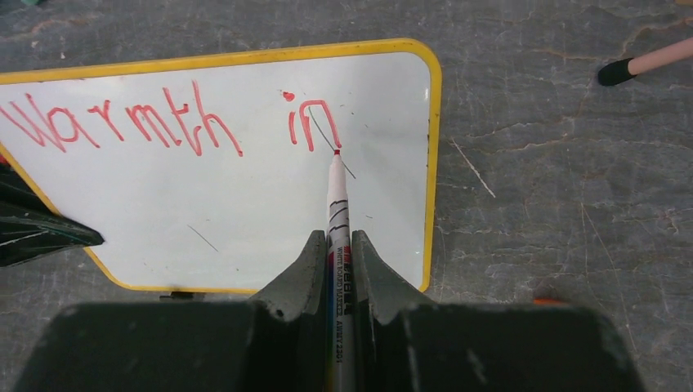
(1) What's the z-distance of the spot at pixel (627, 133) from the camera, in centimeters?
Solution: 31.5 cm
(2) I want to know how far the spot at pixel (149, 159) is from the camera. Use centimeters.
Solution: 23.7 cm
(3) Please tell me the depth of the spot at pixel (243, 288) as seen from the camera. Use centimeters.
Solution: 31.7 cm
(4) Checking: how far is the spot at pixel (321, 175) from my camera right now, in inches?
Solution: 9.1 in
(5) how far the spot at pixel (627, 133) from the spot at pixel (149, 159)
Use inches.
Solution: 15.6 in
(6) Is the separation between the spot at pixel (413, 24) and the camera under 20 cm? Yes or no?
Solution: no
